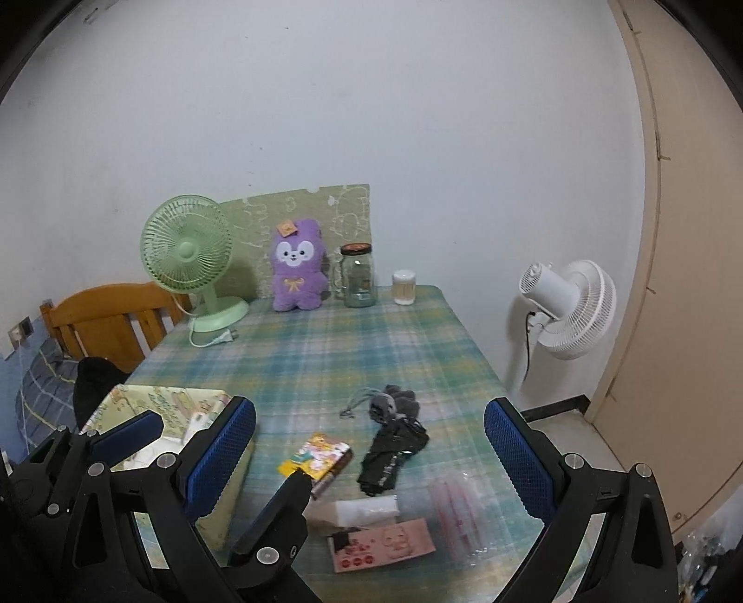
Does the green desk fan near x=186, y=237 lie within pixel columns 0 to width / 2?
yes

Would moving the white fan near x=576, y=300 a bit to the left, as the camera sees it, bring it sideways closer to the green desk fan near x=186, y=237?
yes

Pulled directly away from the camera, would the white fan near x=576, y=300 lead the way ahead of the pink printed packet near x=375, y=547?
yes

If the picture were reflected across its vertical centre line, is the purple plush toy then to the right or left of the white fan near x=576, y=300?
right

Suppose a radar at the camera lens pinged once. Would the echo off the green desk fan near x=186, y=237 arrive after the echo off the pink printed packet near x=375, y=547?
yes

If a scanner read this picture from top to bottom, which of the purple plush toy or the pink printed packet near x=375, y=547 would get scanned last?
the pink printed packet

